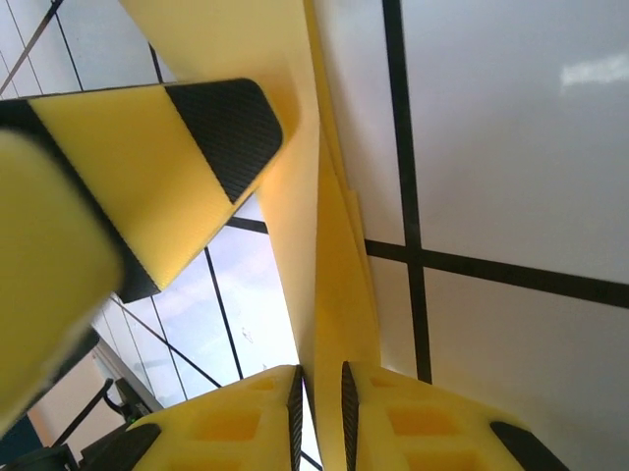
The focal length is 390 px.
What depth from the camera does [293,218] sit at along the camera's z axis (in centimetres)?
10.4

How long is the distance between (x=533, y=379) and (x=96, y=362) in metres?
0.714

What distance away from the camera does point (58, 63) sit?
22.0 cm

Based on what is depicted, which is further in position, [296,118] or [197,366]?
[197,366]

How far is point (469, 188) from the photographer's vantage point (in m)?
0.068

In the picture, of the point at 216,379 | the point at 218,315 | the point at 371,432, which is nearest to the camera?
the point at 371,432

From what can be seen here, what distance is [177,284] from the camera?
20.1 cm

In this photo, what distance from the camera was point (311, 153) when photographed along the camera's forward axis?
0.090 metres

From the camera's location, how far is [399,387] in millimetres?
75

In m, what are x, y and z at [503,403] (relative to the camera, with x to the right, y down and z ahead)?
(0.039, 0.033, 0.078)

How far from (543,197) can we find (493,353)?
0.109 feet

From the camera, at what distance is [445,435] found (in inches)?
2.51

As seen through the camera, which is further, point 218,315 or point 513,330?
point 218,315

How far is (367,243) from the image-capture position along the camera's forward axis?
91 mm

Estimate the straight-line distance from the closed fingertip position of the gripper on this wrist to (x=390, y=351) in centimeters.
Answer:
1.9

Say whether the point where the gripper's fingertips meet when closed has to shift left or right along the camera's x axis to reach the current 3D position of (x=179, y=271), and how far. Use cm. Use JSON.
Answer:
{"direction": "left", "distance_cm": 3.9}

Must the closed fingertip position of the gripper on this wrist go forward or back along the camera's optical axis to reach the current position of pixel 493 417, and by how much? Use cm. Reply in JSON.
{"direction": "back", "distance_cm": 3.0}

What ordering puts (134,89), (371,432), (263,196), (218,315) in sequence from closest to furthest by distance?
(371,432)
(134,89)
(263,196)
(218,315)

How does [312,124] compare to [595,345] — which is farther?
[312,124]

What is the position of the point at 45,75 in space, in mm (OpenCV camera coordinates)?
(-176, -108, 252)

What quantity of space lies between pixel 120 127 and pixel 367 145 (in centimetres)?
5.4

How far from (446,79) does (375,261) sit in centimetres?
4.2

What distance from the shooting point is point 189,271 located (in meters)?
0.182

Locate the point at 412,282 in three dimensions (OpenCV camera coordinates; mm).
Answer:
(21, 9, 85)

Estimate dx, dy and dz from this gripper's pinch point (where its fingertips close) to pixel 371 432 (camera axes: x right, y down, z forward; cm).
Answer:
(0.7, -0.4, -3.2)

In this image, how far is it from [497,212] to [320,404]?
0.069 m

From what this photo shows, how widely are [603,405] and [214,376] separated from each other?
0.183 metres
